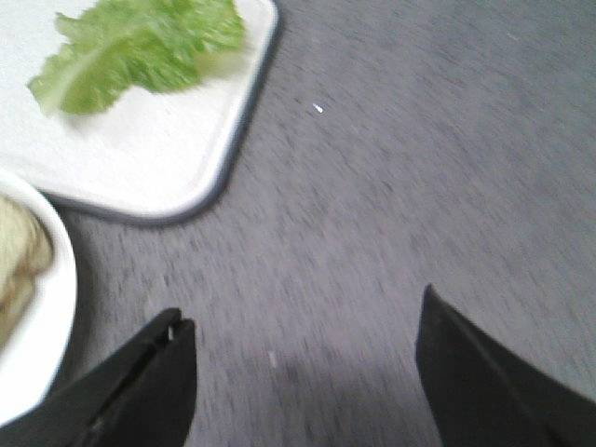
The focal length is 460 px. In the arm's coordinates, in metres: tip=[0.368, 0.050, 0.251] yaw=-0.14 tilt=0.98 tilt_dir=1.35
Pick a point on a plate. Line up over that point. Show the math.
Plate: at (32, 354)
Going straight down, the gripper lands at: (279, 437)
Gap right in the picture ≈ -0.122 m
Gap up in the picture ≈ 0.034 m
Picture right, in the arm's axes = (cos(yaw), sin(yaw)) = (cos(-0.14), sin(-0.14)) = (0.990, -0.140)
Picture up, in the arm's axes = (-sin(yaw), cos(yaw)) = (0.140, 0.990)
Move = gap right · picture right + gap up · picture up = -0.122 · (0.990, -0.140) + 0.034 · (0.140, 0.990) = (-0.116, 0.051) m
Target = tip + move = (0.368, 0.050) + (-0.116, 0.051) = (0.252, 0.101) m
Length of the move = √((-0.116)² + 0.051²) = 0.127 m
Lined up before moving (within 0.02 m)? 0.127 ≥ 0.02, so no
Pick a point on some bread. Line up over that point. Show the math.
Bread: at (25, 247)
Going straight down, the gripper lands at: (279, 437)
Gap right in the picture ≈ -0.134 m
Gap up in the picture ≈ 0.084 m
Picture right, in the arm's axes = (cos(yaw), sin(yaw)) = (cos(-0.14), sin(-0.14)) = (0.990, -0.140)
Picture up, in the arm's axes = (-sin(yaw), cos(yaw)) = (0.140, 0.990)
Move = gap right · picture right + gap up · picture up = -0.134 · (0.990, -0.140) + 0.084 · (0.140, 0.990) = (-0.121, 0.102) m
Target = tip + move = (0.368, 0.050) + (-0.121, 0.102) = (0.247, 0.152) m
Length of the move = √((-0.121)² + 0.102²) = 0.158 m
Lined up before moving (within 0.02 m)? 0.158 ≥ 0.02, so no
